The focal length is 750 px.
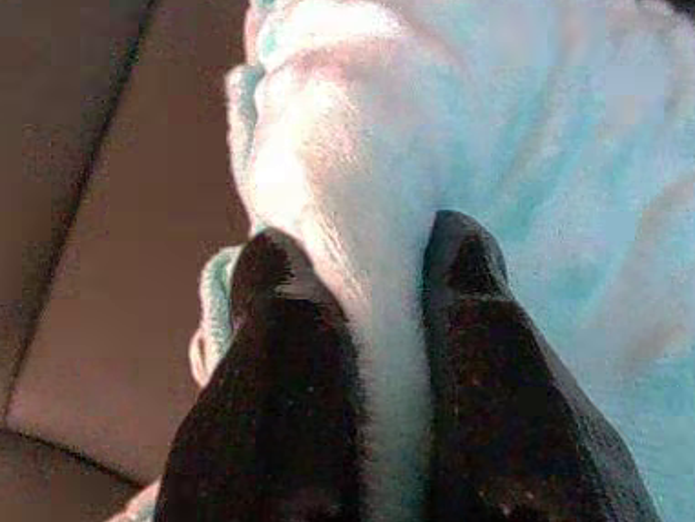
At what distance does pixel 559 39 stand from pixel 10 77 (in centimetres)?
29.6

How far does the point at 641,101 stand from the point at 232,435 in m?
0.117

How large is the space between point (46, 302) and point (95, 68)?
12.5cm

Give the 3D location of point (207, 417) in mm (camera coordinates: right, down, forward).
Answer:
(-13, 14, 67)

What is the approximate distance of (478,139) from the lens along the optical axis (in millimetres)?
119

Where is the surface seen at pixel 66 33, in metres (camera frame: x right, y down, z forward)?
(-0.144, -0.116, 0.365)

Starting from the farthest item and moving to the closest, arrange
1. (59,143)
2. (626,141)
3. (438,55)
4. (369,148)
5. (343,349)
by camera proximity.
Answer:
(59,143), (626,141), (438,55), (369,148), (343,349)

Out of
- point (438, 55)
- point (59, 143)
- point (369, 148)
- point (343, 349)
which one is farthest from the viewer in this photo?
point (59, 143)

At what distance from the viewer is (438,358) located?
0.234 feet

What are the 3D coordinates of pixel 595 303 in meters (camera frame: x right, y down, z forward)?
(0.041, 0.007, 0.123)

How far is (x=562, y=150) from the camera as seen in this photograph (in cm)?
13.4

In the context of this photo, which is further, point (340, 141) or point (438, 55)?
point (438, 55)

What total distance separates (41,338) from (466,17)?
237 millimetres

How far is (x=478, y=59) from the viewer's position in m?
0.124

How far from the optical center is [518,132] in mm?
129

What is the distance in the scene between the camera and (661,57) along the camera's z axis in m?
0.153

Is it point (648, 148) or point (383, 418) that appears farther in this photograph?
point (648, 148)

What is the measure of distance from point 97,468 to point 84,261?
87 millimetres

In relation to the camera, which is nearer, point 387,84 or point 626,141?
point 387,84

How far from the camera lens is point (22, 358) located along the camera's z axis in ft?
0.974

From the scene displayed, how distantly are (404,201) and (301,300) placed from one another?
2.4 cm

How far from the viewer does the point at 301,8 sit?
0.122 metres

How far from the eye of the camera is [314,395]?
65 millimetres
